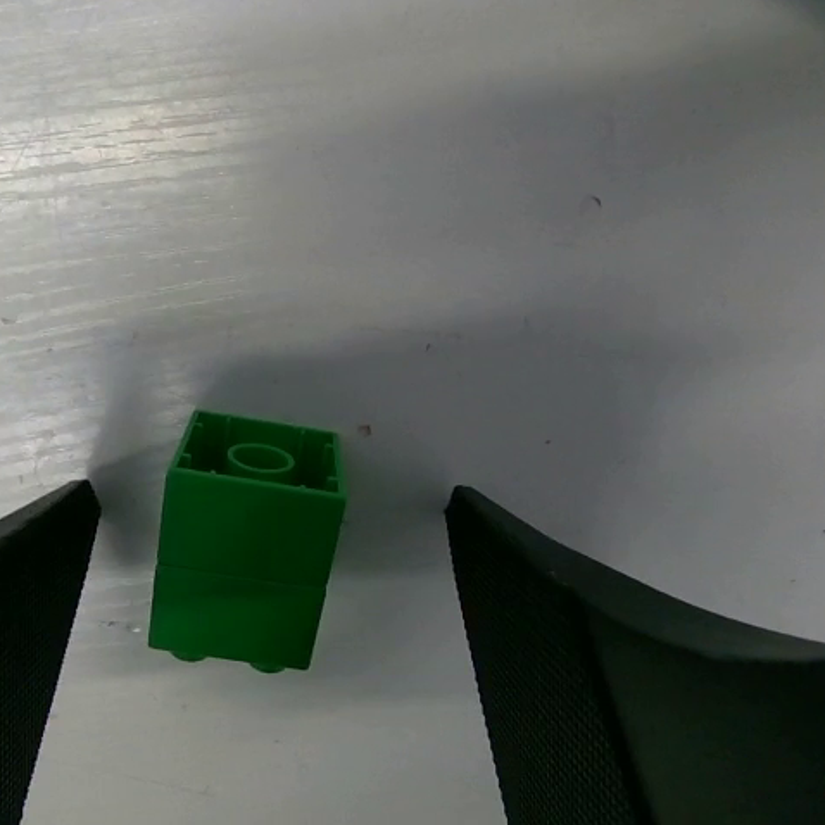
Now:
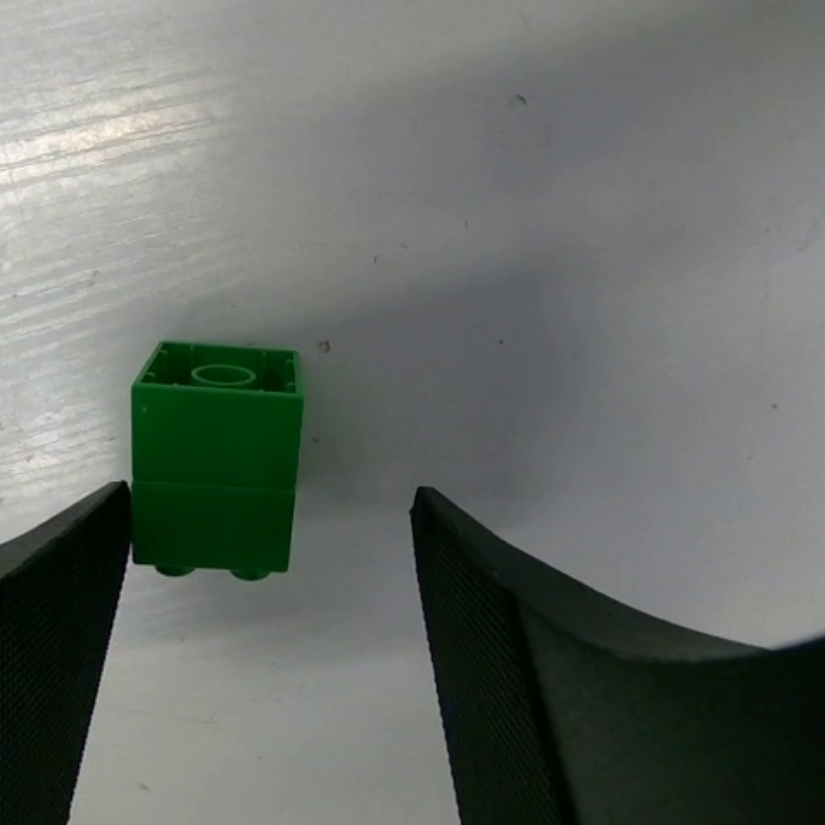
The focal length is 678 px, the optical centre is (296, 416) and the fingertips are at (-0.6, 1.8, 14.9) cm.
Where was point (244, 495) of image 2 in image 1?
[271, 589]
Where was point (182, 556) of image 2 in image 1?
[199, 644]
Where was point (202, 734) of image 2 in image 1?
[194, 804]
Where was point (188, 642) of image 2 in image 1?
[191, 710]
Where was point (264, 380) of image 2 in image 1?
[303, 467]
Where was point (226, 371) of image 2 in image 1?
[264, 454]
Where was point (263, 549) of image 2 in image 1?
[285, 645]
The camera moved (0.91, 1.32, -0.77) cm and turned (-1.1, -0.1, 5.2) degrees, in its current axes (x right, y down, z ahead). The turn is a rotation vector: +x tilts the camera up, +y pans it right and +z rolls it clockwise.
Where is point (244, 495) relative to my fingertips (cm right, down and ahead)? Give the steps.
Match in image 1: (271, 589)
Lens distortion: small
Corrected for the turn = (271, 589) rotated by (1.1, 0.1, -5.2) degrees = (287, 577)
Shift in y = 577 - 495 = 82 px
Pixels from centre = 577 - 416 = 161 px
Depth = (focal length · move down - pixels from centre · move ahead) / shift = (678 · 1.32 - 161 · (-0.77)) / 82 = (894.96 - (-123.97)) / 82 = 1018.93 / 82 = 12.4 cm
Right of the camera = (x - centre x) · depth / focal length = (244 - 296) · 12.4 / 678 = -1.0 cm
Down from the camera = (y - centre y) · depth / focal length = (495 - 416) · 12.4 / 678 = 1.4 cm
Offset = (right, down, depth) - fingertips = (-1.0, 1.4, 12.4) - (-0.6, 1.8, 14.9) = (-0.4, -0.4, -2.5) cm
Between the fingers? no
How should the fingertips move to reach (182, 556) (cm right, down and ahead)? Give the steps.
Match in image 1: (199, 644)
Lens distortion: small
Corrected for the turn = (199, 644) rotated by (1.1, 0.1, -5.2) degrees = (221, 637)
Shift in y = 637 - 556 = 81 px
Pixels from centre = 637 - 416 = 221 px
Depth = (focal length · move down - pixels from centre · move ahead) / shift = (678 · 1.32 - 221 · (-0.77)) / 81 = (894.96 - (-170.17)) / 81 = 1065.13 / 81 = 13.1 cm
Right of the camera = (x - centre x) · depth / focal length = (182 - 296) · 13.1 / 678 = -2.2 cm
Down from the camera = (y - centre y) · depth / focal length = (556 - 416) · 13.1 / 678 = 2.7 cm
Offset = (right, down, depth) - fingertips = (-2.2, 2.7, 13.1) - (-0.6, 1.8, 14.9) = (-1.6, 0.9, -1.8) cm
Between the fingers? yes
